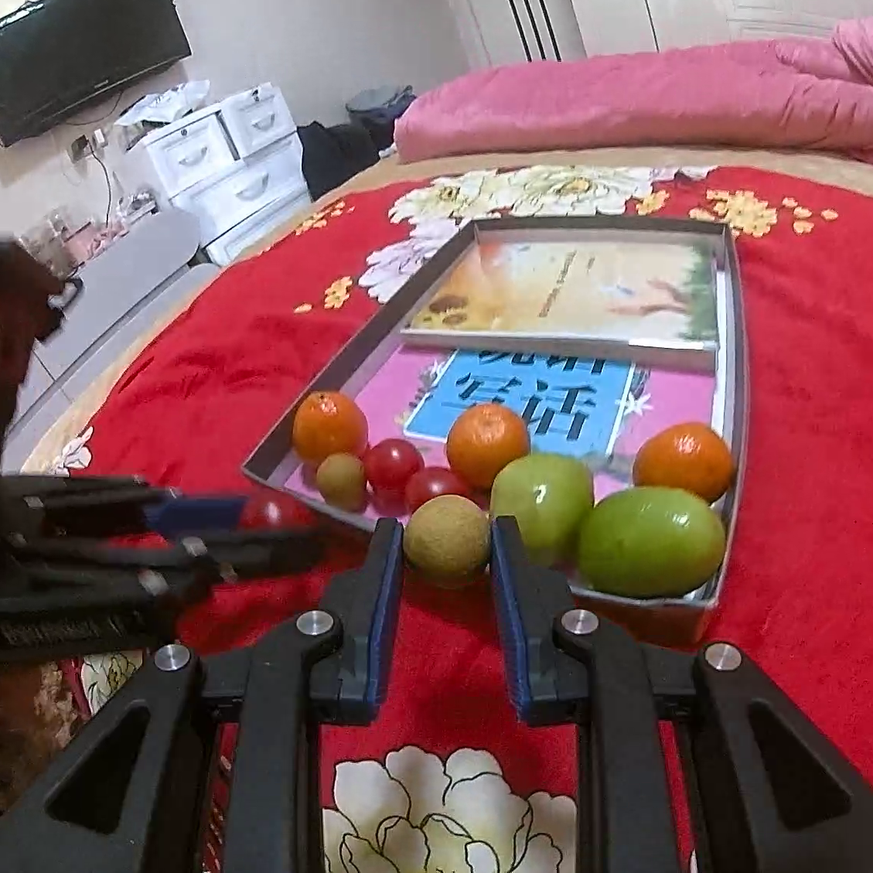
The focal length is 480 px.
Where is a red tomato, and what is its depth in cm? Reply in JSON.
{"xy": [422, 483], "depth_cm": 20.0}
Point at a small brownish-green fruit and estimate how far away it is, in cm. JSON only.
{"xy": [448, 532], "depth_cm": 10.8}
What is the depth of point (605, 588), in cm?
14.0
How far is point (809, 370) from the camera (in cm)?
20.4
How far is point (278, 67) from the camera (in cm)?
163.8
